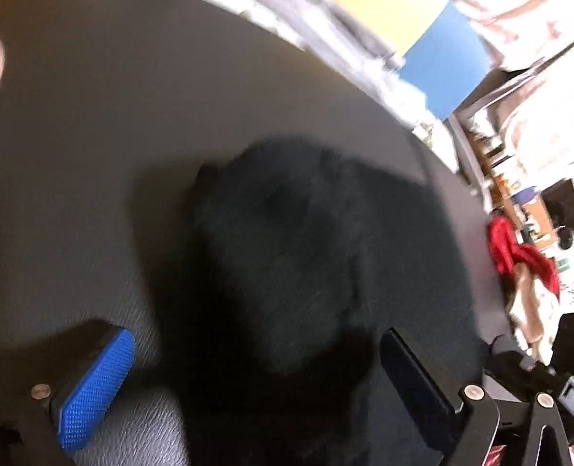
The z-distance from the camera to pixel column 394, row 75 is 82 centimeters.
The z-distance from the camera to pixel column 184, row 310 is 12 centimeters.
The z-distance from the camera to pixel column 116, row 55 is 16 centimeters.
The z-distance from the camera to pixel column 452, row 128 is 104 centimeters.
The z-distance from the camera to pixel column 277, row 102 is 24 centimeters.
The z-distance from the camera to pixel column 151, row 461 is 9 centimeters.
